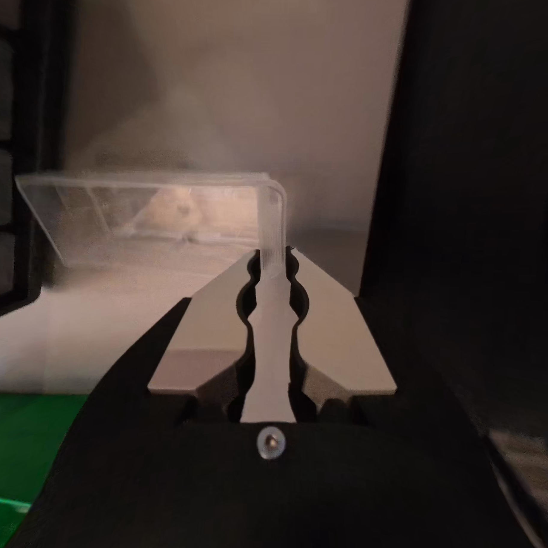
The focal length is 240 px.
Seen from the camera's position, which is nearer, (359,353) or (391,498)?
(391,498)

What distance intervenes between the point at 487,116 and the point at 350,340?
147mm

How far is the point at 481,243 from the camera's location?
0.492ft

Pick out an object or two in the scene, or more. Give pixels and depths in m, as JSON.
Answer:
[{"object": "table", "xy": [79, 330], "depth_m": 0.237}, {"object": "drawer", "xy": [147, 218], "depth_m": 0.177}]

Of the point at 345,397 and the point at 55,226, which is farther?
the point at 55,226

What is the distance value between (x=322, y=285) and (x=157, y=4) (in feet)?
0.592

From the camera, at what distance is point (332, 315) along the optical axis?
86mm

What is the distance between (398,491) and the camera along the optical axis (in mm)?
43

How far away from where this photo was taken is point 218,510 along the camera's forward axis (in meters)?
0.040

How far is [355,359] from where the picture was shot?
0.070 metres

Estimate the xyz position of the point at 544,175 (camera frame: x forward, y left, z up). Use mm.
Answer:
(133, -148, 54)

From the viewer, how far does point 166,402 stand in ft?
0.197

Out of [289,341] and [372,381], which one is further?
[289,341]

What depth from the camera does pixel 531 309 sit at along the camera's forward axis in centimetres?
15.7

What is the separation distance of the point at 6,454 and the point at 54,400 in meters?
0.067

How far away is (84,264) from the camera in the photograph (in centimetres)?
20.4

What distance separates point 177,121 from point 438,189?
0.168 metres

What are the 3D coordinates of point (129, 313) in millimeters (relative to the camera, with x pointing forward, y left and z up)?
(219, 133, -36)
